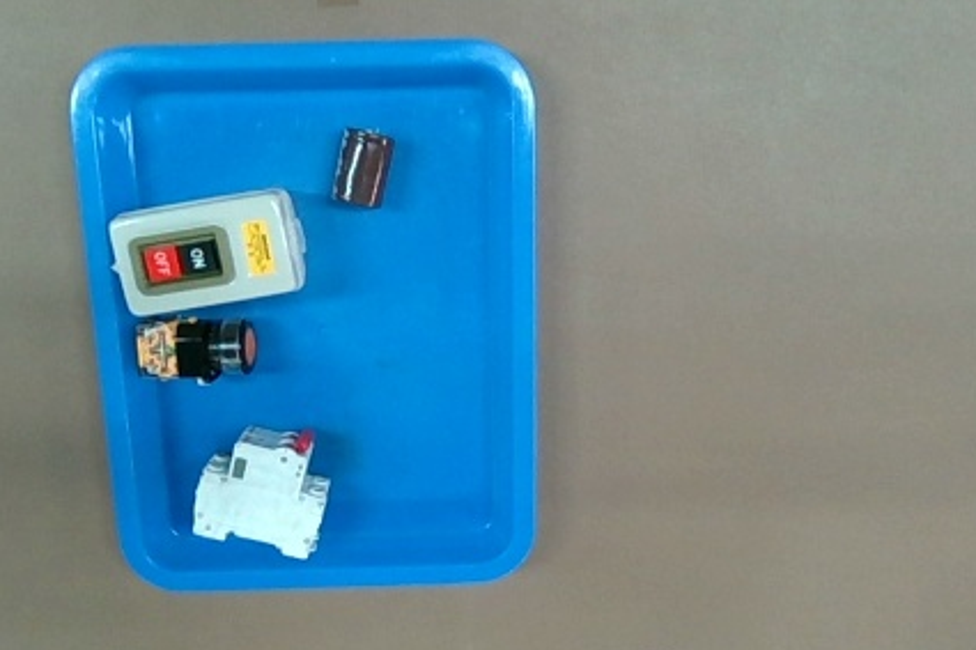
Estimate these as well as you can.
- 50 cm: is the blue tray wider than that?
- no
